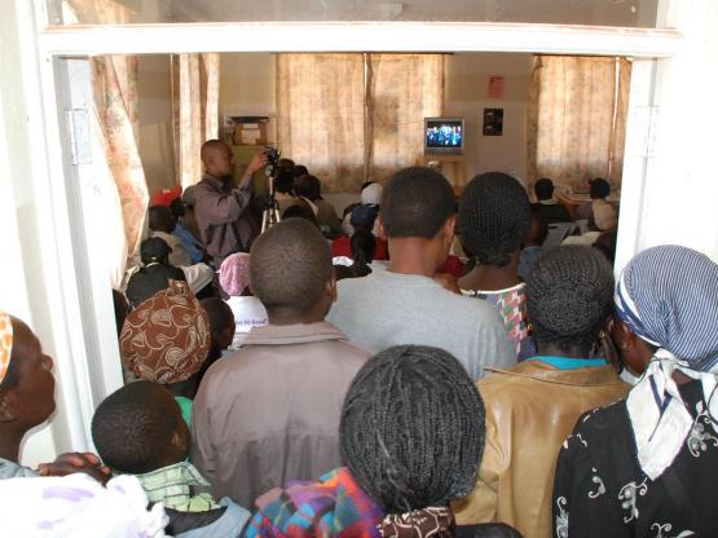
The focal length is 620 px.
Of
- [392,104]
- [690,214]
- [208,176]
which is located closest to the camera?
[690,214]

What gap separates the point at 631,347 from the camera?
1135mm

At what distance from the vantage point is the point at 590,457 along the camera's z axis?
998 mm

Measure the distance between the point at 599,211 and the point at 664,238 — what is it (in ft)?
8.79

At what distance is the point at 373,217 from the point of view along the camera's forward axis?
3.66 m

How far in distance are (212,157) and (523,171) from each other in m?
5.10

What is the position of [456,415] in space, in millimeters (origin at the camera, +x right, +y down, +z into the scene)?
(123, 186, 783)

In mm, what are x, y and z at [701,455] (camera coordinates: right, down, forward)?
(529, 288, 956)

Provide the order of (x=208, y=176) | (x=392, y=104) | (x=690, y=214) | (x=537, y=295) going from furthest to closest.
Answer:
(x=392, y=104)
(x=208, y=176)
(x=690, y=214)
(x=537, y=295)

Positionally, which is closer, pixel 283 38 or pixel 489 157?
pixel 283 38

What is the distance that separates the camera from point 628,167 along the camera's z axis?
145 centimetres

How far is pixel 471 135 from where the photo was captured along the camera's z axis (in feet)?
24.5

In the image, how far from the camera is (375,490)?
78 centimetres

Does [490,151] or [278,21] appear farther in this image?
[490,151]

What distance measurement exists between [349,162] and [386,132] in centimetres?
55

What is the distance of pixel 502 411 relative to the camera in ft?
3.63

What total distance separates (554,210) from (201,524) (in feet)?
13.1

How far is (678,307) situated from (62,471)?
1.08m

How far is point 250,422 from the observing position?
1.21 m

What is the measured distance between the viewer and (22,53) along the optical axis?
4.15 ft

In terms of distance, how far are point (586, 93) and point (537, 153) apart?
864 millimetres

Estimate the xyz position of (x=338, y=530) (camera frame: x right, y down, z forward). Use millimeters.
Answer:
(-27, 345, 816)

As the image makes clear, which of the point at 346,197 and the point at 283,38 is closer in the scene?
the point at 283,38
